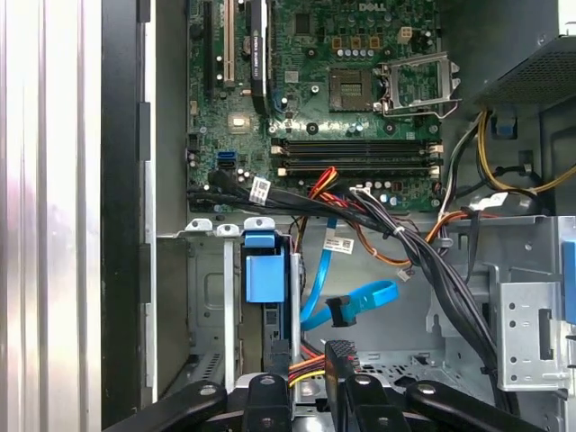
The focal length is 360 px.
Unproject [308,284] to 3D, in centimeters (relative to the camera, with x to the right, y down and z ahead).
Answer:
(2.2, 6.4, 35.5)

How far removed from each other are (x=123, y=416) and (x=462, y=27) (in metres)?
0.388

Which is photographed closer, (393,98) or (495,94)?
(495,94)

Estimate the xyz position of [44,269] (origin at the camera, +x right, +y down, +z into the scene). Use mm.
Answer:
(-244, 50, 358)

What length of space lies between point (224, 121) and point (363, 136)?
0.135m

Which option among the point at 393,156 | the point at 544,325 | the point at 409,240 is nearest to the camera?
the point at 544,325

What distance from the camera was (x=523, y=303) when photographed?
0.199m

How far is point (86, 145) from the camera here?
1.185ft

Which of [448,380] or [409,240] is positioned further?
[448,380]

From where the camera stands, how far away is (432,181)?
34.6 centimetres

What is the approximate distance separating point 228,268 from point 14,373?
1.016 ft

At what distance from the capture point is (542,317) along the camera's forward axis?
19.9cm

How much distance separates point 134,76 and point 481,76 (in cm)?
26.2

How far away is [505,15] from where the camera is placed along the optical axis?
257 mm

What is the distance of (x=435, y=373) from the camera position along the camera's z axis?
0.323m

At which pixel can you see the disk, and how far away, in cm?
(267, 274), 20.2 cm

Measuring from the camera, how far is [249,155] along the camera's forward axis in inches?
13.53

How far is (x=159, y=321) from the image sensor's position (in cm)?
26.3
